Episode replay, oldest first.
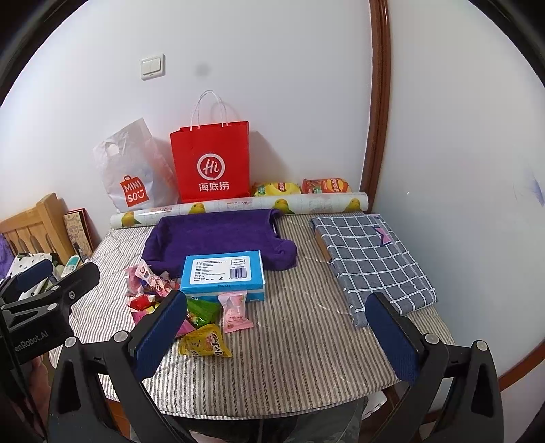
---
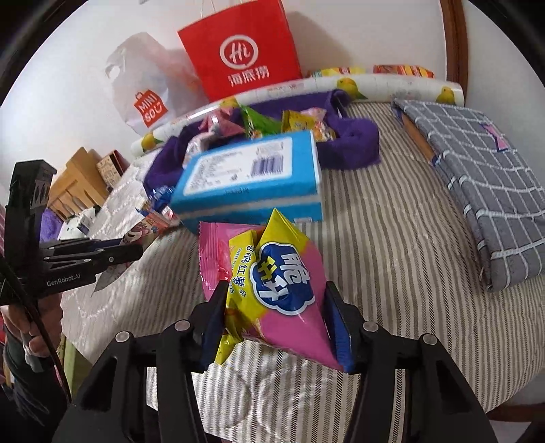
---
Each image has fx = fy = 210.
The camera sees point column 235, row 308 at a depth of 0.10 m.
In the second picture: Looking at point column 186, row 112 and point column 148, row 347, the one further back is point column 186, row 112.
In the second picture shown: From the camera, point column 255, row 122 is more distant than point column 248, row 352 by 0.13 m.
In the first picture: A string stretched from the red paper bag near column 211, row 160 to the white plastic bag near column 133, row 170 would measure 0.25 m.
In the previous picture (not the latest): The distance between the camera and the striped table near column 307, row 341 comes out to 0.32 m.
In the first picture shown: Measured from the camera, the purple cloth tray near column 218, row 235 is 0.55 m away.
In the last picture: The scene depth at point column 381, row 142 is 0.27 m.
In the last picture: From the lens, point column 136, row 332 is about 0.18 m away.
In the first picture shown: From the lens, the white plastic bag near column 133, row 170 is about 0.49 m away.
